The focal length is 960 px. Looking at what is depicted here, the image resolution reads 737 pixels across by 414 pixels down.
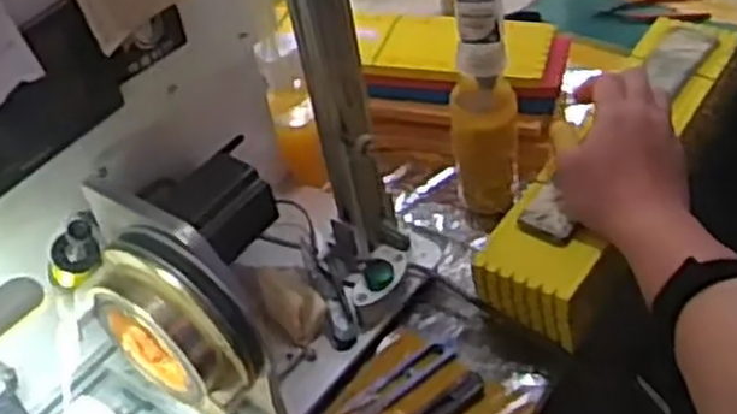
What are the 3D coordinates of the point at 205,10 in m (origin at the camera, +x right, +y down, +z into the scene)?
(-0.112, -0.136, 0.662)

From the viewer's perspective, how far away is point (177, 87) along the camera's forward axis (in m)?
0.679

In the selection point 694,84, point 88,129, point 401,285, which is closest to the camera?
point 88,129

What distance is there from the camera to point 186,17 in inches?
25.58

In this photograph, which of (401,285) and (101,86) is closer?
(101,86)

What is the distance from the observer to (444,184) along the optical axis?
0.877 meters

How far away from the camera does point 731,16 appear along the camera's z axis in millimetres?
1014

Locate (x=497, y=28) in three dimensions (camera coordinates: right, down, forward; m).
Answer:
(0.098, -0.135, 0.718)

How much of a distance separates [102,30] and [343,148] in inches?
7.65

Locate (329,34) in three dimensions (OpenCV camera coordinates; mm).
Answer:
(-26, -117, 647)

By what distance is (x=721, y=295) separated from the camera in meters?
0.552

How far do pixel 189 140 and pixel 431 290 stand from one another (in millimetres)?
225

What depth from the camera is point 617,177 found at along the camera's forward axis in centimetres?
68.2

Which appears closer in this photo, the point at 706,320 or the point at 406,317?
the point at 706,320

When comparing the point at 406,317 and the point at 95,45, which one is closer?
the point at 95,45

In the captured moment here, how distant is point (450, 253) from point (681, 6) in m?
0.439

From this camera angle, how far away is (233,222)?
71.9 centimetres

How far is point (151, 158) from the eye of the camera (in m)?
0.730

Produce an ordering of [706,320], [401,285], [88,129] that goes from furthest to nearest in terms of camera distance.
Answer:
[401,285] > [88,129] > [706,320]

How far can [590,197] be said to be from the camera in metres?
0.698

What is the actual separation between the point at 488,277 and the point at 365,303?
0.312ft

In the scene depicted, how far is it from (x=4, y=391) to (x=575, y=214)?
0.415 m

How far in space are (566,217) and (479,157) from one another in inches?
4.25
